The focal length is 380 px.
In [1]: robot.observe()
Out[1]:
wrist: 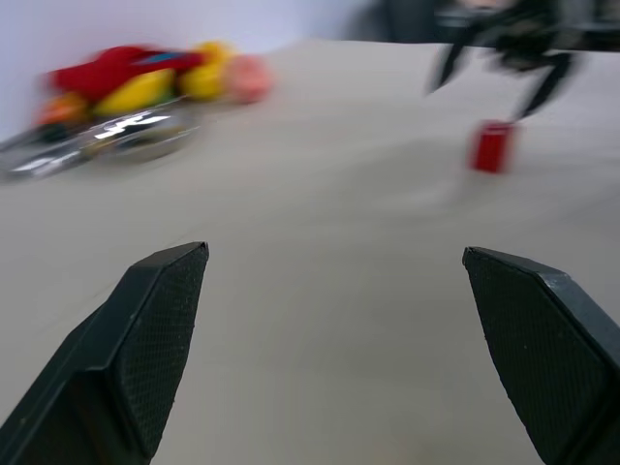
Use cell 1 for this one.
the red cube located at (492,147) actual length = 45 millimetres
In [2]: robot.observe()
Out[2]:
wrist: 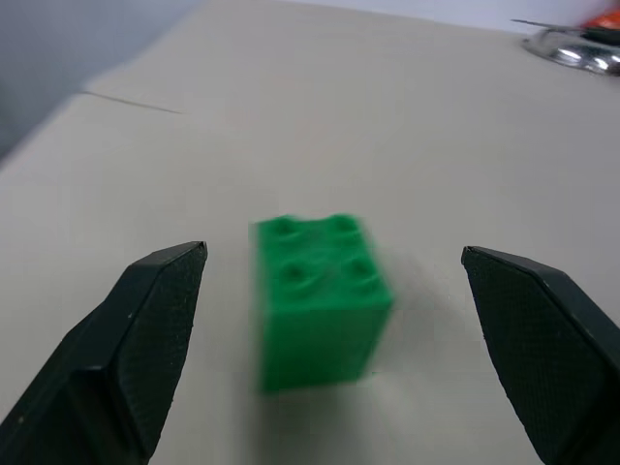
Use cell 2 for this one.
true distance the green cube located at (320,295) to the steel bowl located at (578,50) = 564 millimetres
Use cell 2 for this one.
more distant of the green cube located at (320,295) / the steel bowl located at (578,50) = The steel bowl
